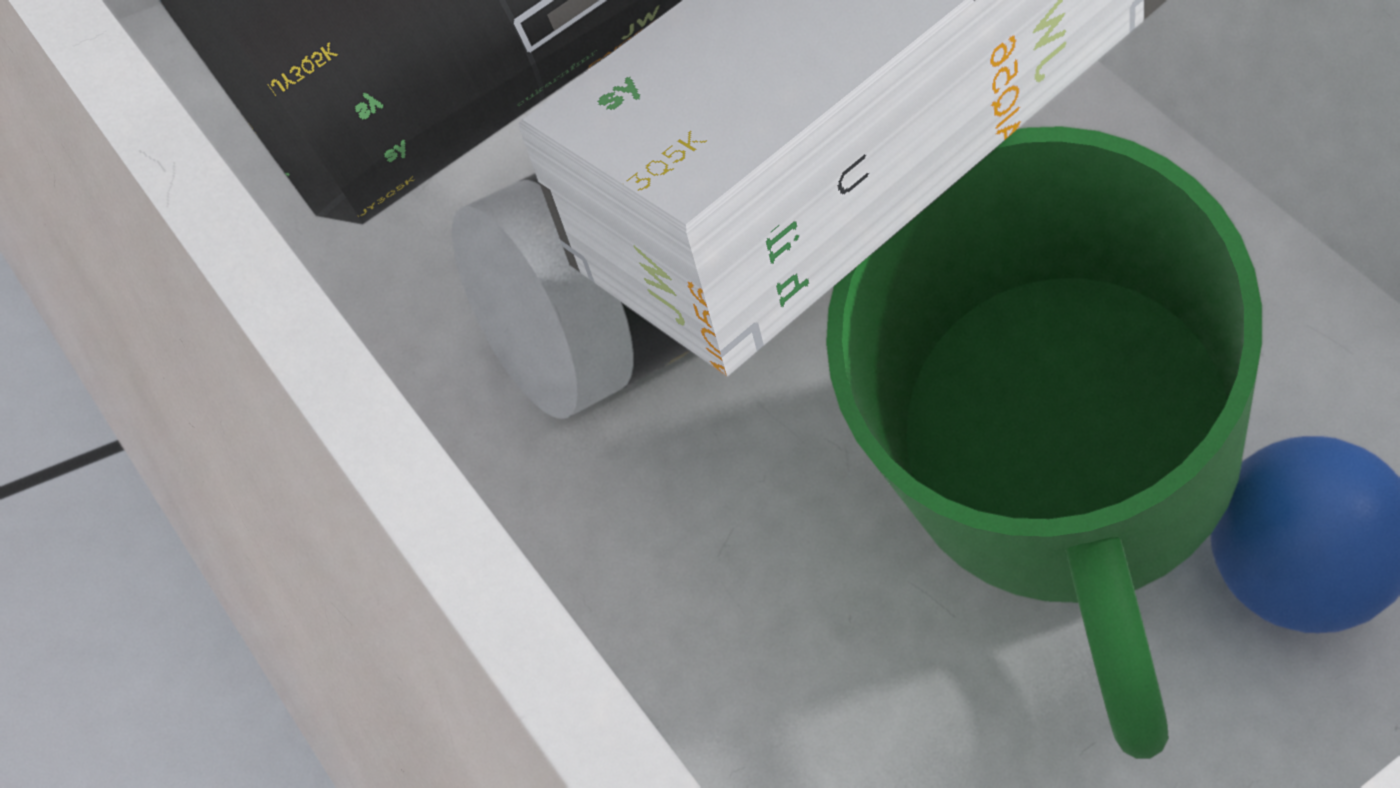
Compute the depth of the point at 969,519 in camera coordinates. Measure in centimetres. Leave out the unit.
28.7

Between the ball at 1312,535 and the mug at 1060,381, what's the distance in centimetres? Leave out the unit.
6.2

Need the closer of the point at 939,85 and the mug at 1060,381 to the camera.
point at 939,85

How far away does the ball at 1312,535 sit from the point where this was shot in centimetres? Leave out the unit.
33.9

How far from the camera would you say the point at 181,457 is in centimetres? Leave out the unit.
30.1

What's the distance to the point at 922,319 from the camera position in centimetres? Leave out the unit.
35.8

